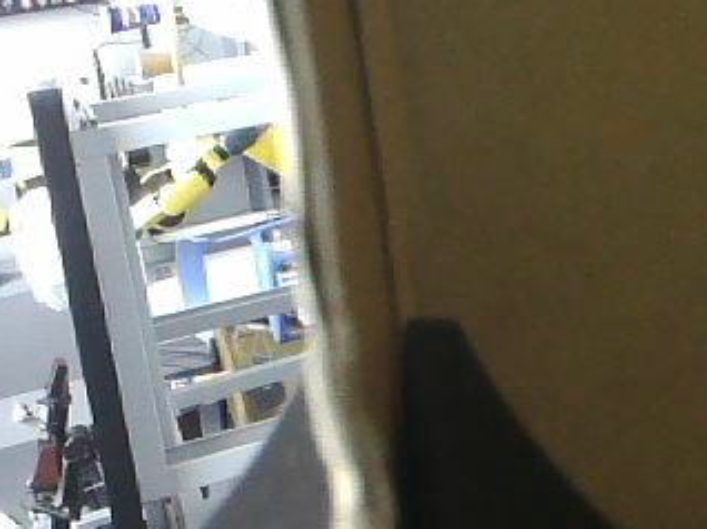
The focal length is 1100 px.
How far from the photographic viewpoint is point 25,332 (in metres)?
5.37

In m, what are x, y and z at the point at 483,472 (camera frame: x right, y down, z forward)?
(0.010, 0.016, 0.088)

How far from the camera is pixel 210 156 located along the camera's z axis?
4.21 meters

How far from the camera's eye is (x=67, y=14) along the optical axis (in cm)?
506.8

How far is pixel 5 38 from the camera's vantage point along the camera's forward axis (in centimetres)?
502.7

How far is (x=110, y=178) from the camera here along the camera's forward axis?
5.570ft

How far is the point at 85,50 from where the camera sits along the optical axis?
5.14m

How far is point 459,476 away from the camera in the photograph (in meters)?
0.09

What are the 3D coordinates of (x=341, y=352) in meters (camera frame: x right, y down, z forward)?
(-0.001, 0.008, 0.106)

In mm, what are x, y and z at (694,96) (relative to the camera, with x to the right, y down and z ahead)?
(50, -25, 159)

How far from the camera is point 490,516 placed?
8.2cm

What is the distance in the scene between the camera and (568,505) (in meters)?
0.08

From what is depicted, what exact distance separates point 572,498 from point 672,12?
0.09 metres

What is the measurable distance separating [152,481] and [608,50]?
167.1cm

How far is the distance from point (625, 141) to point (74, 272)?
1.60m
